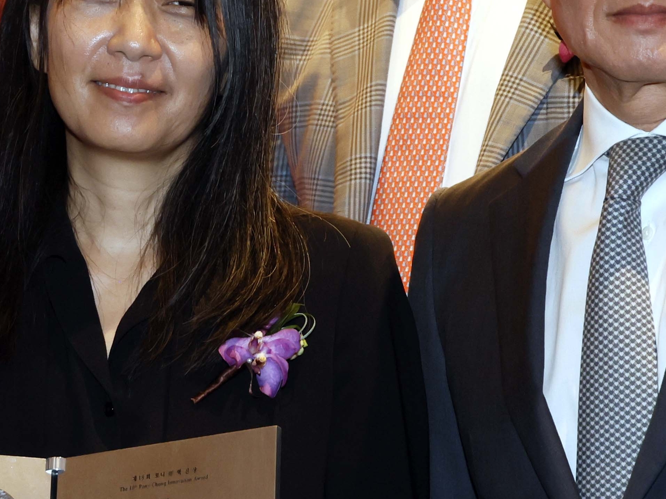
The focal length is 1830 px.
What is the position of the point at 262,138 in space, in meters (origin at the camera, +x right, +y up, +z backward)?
(-0.09, 0.15, -2.41)

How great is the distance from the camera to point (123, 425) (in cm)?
224

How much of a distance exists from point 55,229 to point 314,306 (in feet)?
1.19

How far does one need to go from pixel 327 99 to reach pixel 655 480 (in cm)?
120

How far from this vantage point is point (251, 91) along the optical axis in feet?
7.86

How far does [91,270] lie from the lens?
7.84 ft

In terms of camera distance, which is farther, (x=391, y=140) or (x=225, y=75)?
(x=391, y=140)

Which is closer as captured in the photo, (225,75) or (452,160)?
(225,75)

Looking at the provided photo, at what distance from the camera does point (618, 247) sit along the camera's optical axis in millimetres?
2315

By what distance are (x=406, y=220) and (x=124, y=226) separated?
692 mm

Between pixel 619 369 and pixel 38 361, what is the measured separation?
72 cm

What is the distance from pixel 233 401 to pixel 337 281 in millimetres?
213

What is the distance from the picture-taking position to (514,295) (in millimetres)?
2360

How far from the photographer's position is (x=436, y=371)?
97.2 inches

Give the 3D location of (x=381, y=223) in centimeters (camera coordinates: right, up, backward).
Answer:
(8, 4, -302)

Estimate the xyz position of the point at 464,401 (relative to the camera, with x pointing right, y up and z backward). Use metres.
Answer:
(0.17, -0.20, -2.38)

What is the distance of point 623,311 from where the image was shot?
2.27m

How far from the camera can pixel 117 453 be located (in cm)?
215

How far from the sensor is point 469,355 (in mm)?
2384

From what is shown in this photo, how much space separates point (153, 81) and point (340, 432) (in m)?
0.50

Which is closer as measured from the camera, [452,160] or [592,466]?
[592,466]
